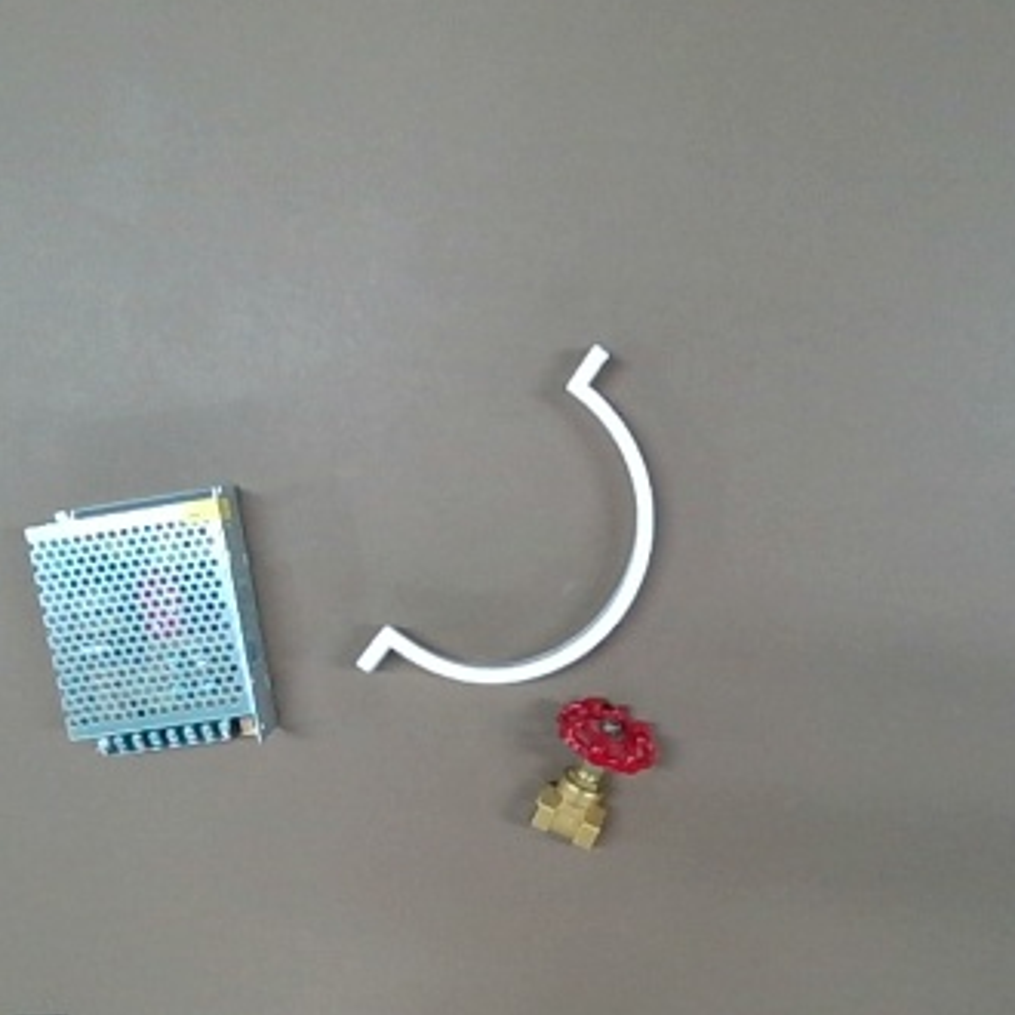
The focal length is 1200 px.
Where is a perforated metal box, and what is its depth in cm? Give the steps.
Pixel: (143, 579)
Edges: (129, 503), (171, 746)
Span in pixels = sqrt((171 - 129)^2 + (746 - 503)^2) = 247 px
Real span ≈ 12.3 cm
Depth = focal length * real span / span in pixels = 1200 * 12.3 / 247 = 59.8 cm
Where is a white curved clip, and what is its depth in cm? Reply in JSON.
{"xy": [389, 641], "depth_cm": 59.9}
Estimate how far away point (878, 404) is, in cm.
59.1
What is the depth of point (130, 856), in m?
0.65
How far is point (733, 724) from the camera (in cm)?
61.8
